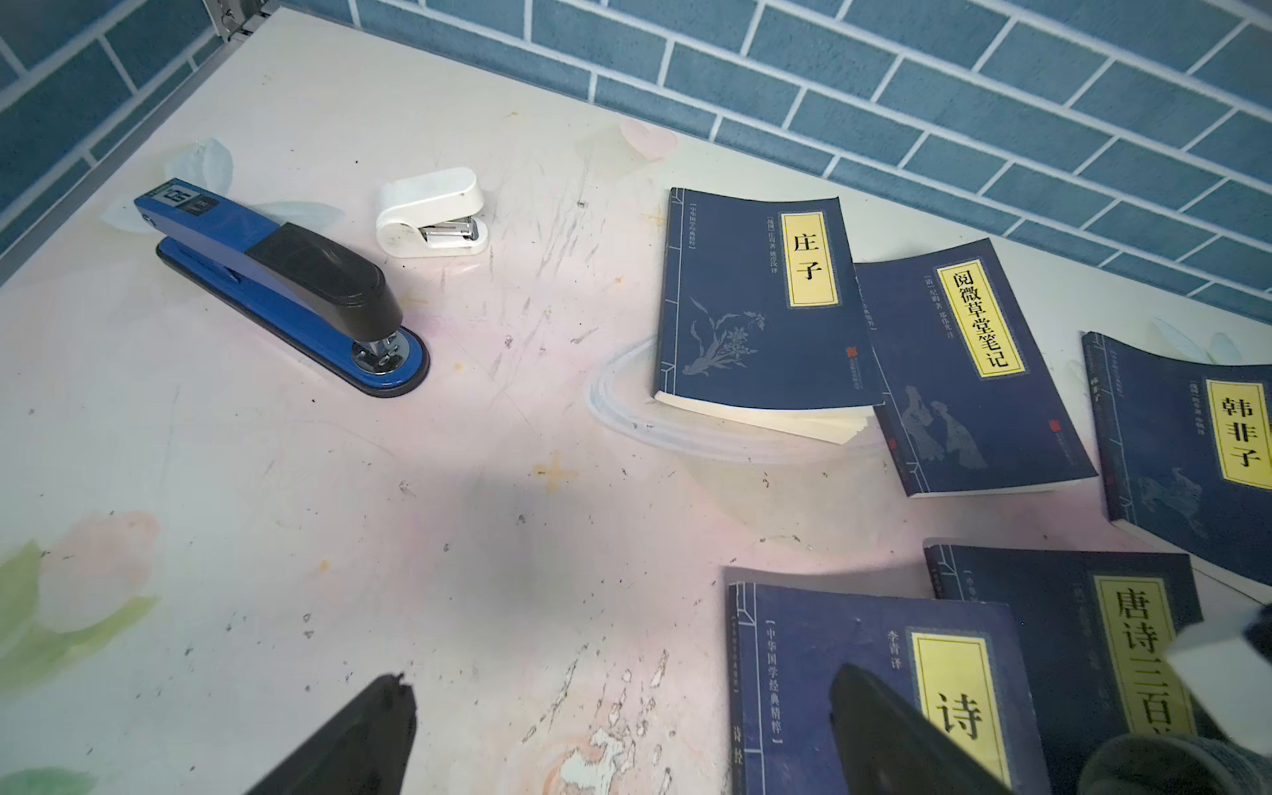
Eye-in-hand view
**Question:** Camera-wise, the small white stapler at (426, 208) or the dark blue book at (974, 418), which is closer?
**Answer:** The nearer one is the small white stapler.

